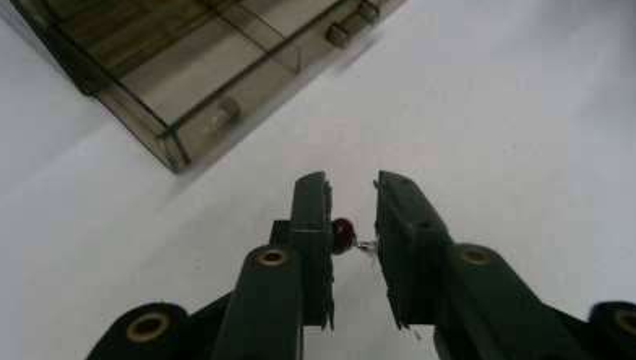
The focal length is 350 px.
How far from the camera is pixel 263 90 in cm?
16.4

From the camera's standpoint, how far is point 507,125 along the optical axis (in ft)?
0.59

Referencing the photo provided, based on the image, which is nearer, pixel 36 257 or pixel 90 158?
pixel 36 257

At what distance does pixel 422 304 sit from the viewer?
7.0 centimetres

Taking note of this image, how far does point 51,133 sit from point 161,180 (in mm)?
57

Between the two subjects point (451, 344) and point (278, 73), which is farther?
point (278, 73)

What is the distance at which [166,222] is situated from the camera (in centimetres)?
14.3

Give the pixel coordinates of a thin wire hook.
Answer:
(364,245)

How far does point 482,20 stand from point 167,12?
7.13 inches

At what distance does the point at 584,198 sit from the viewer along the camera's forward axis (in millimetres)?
165

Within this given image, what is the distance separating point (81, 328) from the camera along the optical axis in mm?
124

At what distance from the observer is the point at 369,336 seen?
0.13 m

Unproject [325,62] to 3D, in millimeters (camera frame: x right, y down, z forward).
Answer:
(4, -63, 190)

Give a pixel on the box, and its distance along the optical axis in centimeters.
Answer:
(172,67), 17.7 centimeters

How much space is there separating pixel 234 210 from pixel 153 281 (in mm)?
41

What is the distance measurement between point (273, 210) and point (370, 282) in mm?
50

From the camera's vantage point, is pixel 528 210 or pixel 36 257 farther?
pixel 528 210

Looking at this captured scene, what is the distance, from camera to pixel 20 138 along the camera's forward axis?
0.15m

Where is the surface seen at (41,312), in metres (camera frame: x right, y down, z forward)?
(-0.100, 0.048, 0.125)
